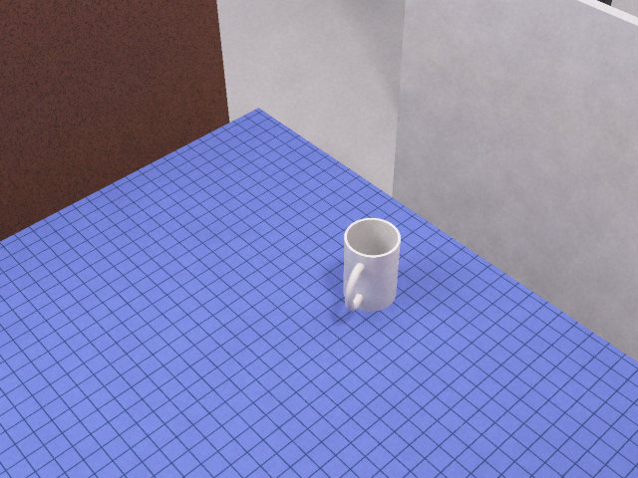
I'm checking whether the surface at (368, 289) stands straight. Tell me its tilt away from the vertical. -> 0 deg
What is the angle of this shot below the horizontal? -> 44 deg
